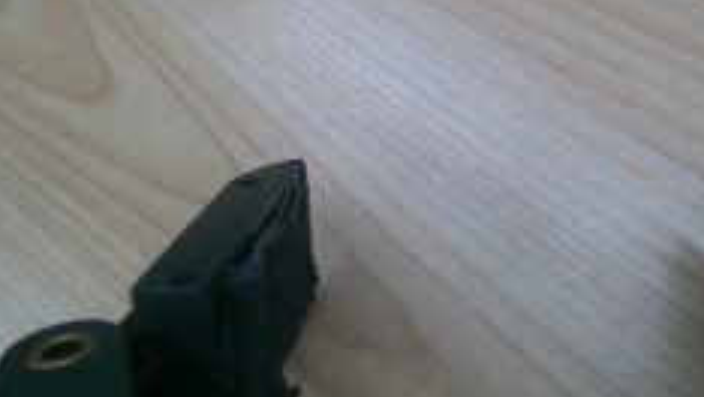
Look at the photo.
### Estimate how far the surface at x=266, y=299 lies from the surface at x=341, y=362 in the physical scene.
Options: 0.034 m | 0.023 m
0.034 m

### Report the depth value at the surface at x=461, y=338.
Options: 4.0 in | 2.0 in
4.0 in

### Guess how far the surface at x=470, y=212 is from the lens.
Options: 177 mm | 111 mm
111 mm

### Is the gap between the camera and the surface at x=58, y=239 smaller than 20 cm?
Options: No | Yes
Yes

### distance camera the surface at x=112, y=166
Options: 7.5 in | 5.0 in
5.0 in

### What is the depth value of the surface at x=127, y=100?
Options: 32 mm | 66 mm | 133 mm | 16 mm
133 mm

